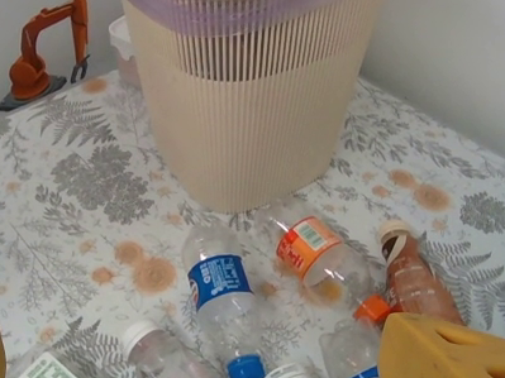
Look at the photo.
Which way, left or right, should the blue label at [219, 276] be dragged across the image to reach the orange label at [309, 238]?

right

Would a person carrying the blue label at [219, 276] over to the brown bottle have to move it toward the right or the left side of the photo?

right

Would the fingertips end up short of the brown bottle if the gripper moved forward exactly 0.2m? Answer yes or no.

yes

